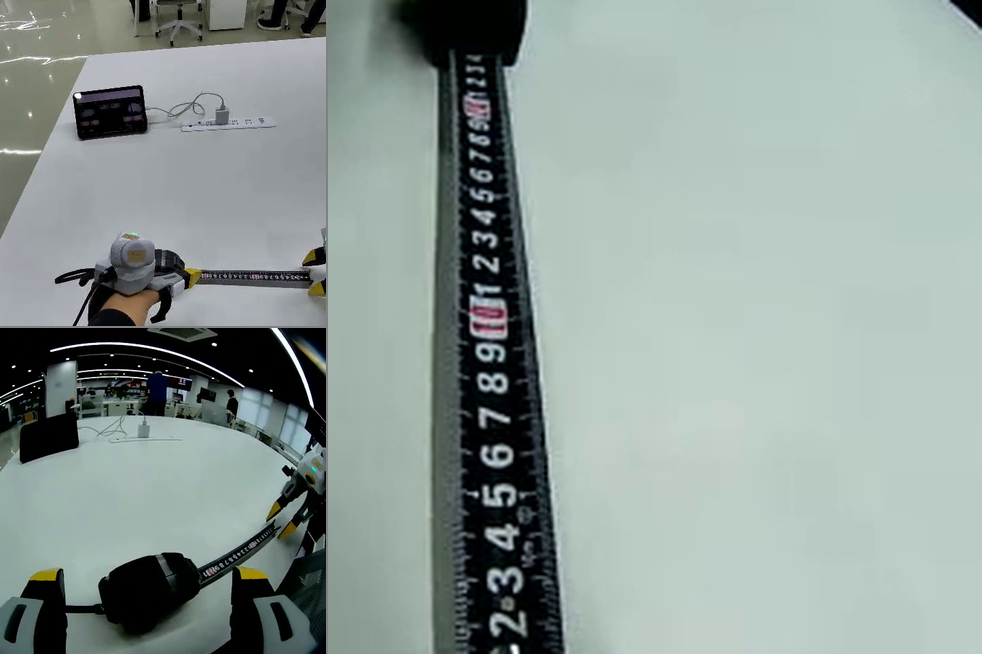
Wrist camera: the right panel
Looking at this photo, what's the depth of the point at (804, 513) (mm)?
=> 166
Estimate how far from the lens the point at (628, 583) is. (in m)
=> 0.143
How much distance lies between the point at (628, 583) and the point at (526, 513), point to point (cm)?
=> 3.2
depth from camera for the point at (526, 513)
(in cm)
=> 13.6
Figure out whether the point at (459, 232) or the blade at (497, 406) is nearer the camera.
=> blade at (497, 406)
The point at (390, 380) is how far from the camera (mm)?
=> 156
